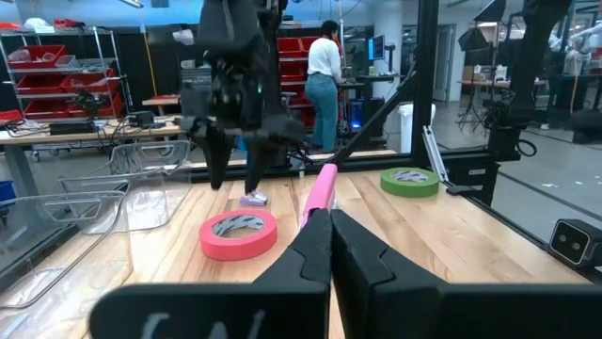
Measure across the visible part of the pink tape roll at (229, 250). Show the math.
True span: about 11.2 cm
Opposite edges: (199, 240), (276, 230)
Span in pixels = sqrt((276 - 199)^2 + (240 - 230)^2) = 78 px
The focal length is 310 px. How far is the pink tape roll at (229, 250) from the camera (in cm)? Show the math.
Distance = focal length * true span / span in pixels = 310 * 11.2 / 78 = 44.5 cm
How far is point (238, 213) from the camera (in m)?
0.523
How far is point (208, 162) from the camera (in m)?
0.415
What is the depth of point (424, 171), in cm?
69.8
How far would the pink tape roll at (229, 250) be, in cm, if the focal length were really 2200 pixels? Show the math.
Distance = focal length * true span / span in pixels = 2200 * 11.2 / 78 = 315.9 cm
